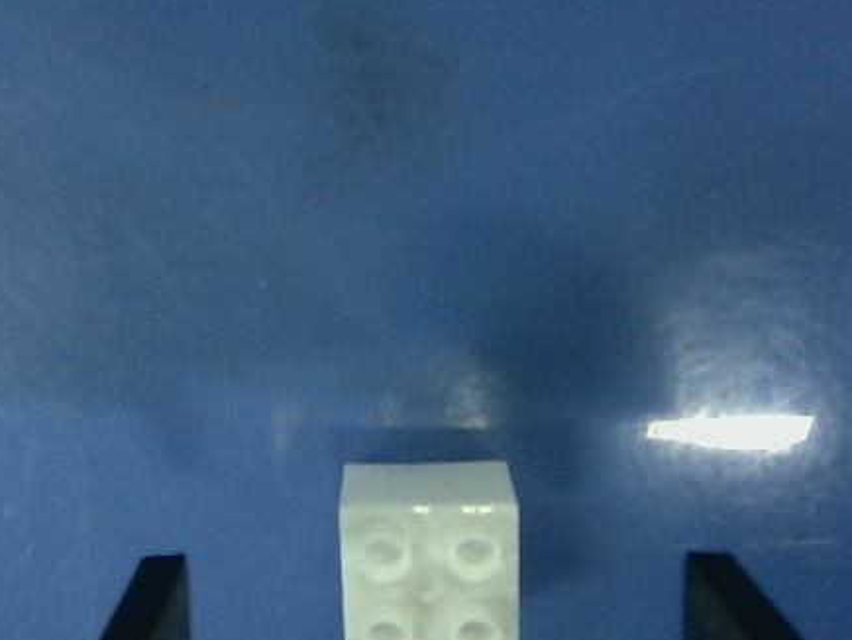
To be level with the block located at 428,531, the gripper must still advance 1.3cm.
